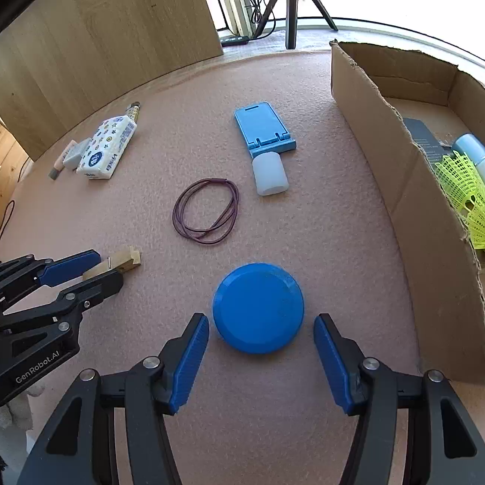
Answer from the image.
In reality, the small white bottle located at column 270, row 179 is 2cm wide.
